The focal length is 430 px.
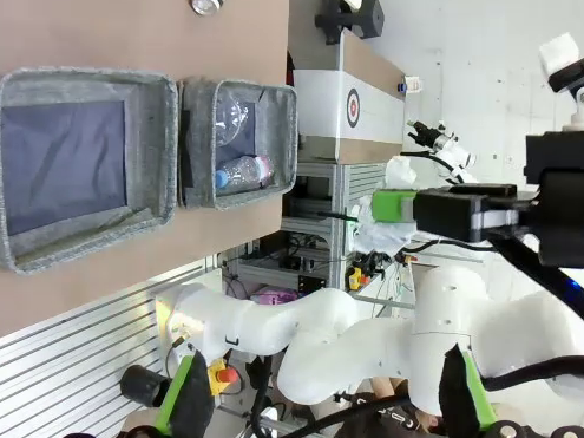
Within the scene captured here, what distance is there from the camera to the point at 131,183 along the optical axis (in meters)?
0.620

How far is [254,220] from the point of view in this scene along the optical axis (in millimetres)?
962

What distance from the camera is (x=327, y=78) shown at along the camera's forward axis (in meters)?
1.761

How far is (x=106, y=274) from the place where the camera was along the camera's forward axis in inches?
23.68

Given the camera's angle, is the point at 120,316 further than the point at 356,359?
Yes

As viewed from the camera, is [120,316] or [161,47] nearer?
[161,47]

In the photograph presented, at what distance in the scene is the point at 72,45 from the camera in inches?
19.42

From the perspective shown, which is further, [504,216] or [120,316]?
[120,316]

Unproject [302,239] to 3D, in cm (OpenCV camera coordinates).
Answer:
(6.8, 12.8, 274.2)

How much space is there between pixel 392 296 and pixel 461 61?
1.955m

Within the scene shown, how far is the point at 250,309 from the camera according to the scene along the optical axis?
898mm

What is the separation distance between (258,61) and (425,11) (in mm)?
2866

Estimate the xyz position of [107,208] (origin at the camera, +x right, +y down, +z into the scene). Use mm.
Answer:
(-268, -19, 588)

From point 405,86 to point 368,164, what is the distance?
859 millimetres

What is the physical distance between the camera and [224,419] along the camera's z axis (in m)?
1.111

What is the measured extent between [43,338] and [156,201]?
0.327 meters

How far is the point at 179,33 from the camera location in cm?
67.1

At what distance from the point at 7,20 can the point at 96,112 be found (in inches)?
7.42

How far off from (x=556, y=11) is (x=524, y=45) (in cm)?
41.2

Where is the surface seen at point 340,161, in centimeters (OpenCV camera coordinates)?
(20.7, -25.0, 182.9)

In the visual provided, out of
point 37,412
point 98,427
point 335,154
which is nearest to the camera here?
point 37,412

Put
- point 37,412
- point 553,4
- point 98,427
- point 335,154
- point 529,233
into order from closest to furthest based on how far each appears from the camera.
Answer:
point 529,233, point 37,412, point 98,427, point 335,154, point 553,4

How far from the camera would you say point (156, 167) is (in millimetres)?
622
